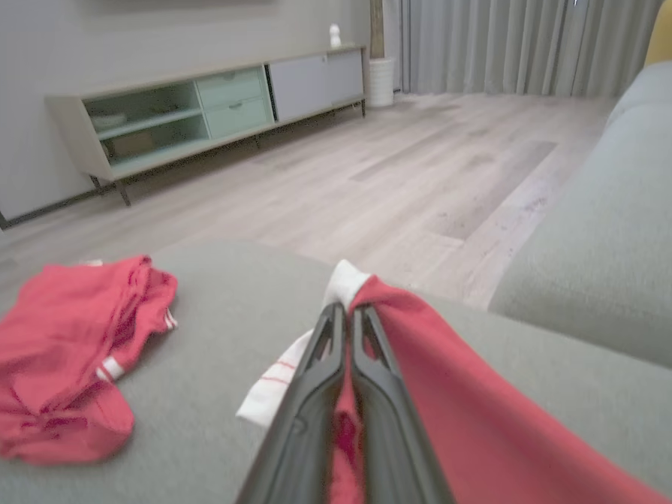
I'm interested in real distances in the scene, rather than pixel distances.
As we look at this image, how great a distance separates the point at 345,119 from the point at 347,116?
4.36 inches

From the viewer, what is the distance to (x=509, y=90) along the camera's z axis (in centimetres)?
318.6

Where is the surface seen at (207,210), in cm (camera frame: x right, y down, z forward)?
(-56.4, -17.9, 166.1)

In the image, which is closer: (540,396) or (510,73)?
(540,396)

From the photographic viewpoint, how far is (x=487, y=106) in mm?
2858

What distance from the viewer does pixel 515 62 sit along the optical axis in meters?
3.085

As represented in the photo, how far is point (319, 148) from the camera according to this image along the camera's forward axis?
2346mm

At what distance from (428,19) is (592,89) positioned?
1.480m

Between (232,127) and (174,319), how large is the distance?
194.0 cm

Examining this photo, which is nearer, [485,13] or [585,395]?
[585,395]

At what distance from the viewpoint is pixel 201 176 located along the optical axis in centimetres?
210.9

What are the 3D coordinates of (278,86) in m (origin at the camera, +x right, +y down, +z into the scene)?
(-0.336, -0.960, 2.253)

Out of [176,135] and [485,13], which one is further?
[485,13]

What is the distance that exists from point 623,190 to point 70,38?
2.218 m

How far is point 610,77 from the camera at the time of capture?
107.04 inches

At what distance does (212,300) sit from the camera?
15.83 inches

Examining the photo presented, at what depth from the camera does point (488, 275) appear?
1.015 metres
